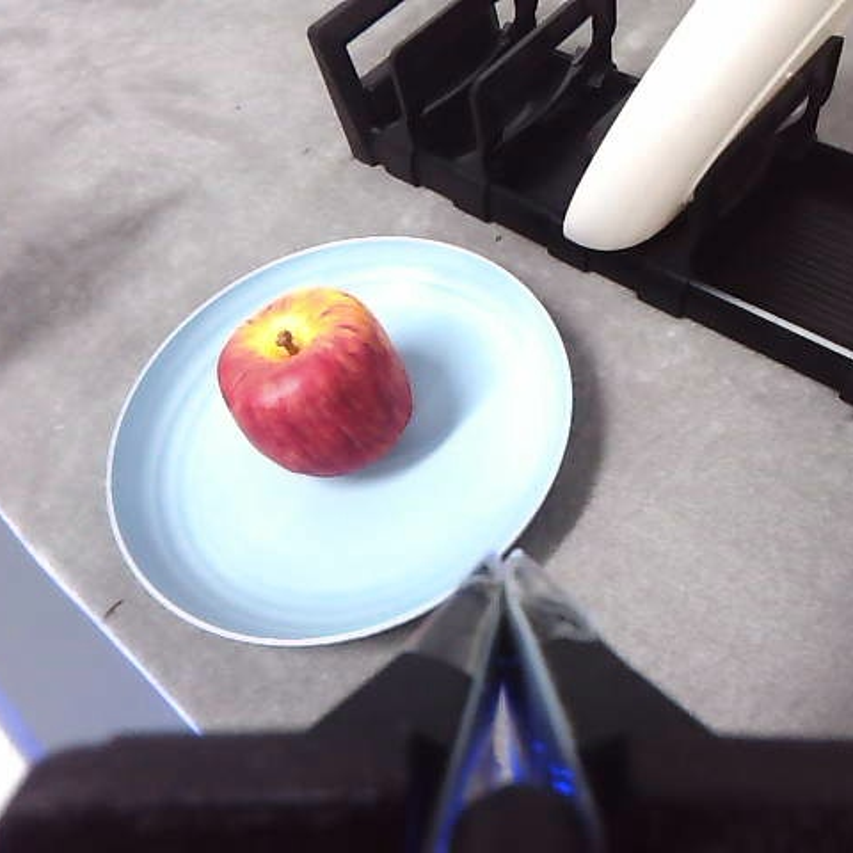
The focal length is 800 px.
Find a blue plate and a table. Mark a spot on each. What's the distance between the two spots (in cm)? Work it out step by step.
Blue plate: at (457, 516), depth: about 32.6 cm
Table: at (757, 516), depth: about 31.2 cm
Difference in the image plane: about 11.8 cm
Depth difference = 32.6 - 31.2 = 1.4 cm
Total distance = sqrt(difference in the image plane^2 + depth difference^2) = sqrt(11.8^2 + 1.4^2) = 11.9 cm
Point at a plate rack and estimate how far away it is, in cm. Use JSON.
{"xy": [811, 233], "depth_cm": 37.7}
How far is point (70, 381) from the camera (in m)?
0.405
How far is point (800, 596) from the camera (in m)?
0.294
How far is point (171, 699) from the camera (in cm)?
30.9
